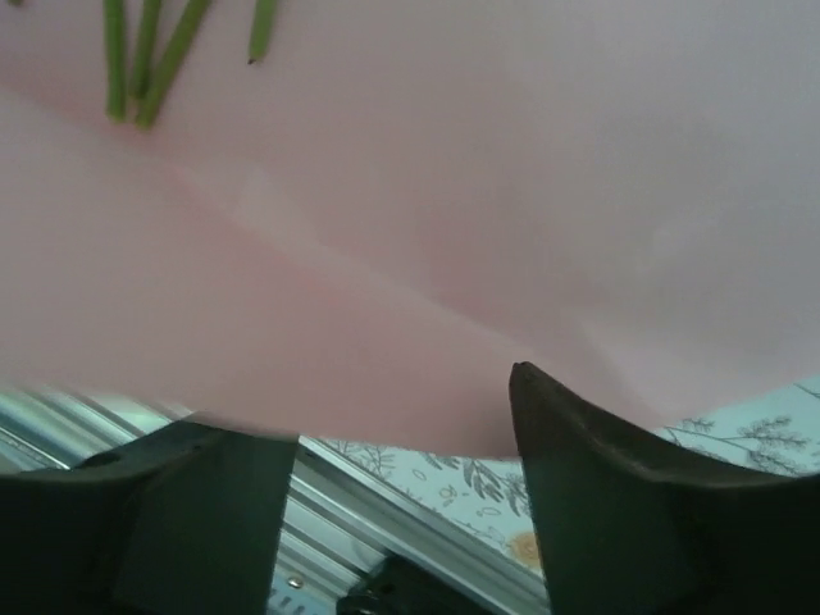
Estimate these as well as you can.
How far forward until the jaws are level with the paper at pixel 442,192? The paper at pixel 442,192 is 6.5 centimeters ahead.
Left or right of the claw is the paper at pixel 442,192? My answer: right.
